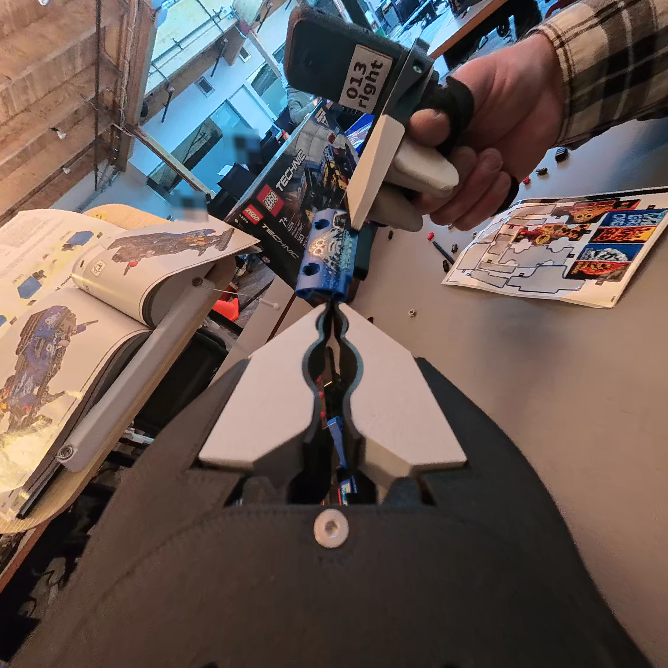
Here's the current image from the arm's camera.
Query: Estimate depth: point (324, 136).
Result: around 430 millimetres
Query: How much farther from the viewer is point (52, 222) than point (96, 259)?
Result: around 81 millimetres
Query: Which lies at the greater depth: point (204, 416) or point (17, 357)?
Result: point (17, 357)
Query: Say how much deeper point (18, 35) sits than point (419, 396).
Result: around 3112 millimetres
